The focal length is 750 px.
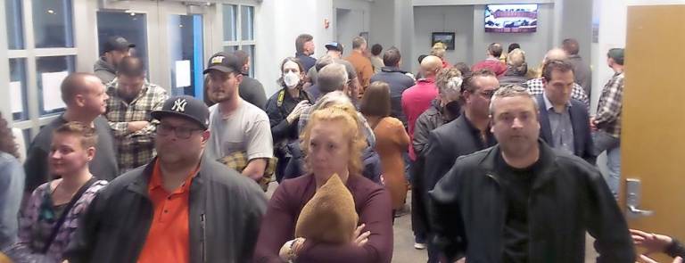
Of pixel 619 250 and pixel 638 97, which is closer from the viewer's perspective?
pixel 619 250

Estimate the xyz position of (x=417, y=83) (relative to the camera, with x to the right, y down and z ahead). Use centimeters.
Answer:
(65, -42, 647)

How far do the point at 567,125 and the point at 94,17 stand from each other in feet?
12.4

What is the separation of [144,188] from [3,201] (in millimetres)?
904

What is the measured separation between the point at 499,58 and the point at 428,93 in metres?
4.69

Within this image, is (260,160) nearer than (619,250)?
No

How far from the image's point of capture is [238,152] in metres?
3.86

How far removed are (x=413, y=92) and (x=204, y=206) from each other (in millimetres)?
3833

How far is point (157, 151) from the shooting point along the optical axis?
267cm

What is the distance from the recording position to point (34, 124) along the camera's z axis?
518cm

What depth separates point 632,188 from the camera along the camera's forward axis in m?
3.79

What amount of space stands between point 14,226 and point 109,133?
73 cm

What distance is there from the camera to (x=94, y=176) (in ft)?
11.4

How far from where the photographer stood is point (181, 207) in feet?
8.75

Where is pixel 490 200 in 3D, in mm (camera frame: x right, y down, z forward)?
(514, 239, 2609)

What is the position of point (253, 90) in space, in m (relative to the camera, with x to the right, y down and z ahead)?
(-0.72, -0.33, 6.09)

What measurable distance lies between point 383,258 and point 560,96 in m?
1.99

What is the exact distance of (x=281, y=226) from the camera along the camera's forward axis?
8.54 feet

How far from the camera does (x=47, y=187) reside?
3.06 m

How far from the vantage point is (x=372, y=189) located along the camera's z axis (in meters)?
2.66

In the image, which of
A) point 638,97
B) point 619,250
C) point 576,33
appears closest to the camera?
point 619,250

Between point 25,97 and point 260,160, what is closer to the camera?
point 260,160

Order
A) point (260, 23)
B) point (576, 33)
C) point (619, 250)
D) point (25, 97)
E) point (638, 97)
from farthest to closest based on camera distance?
point (576, 33) → point (260, 23) → point (25, 97) → point (638, 97) → point (619, 250)
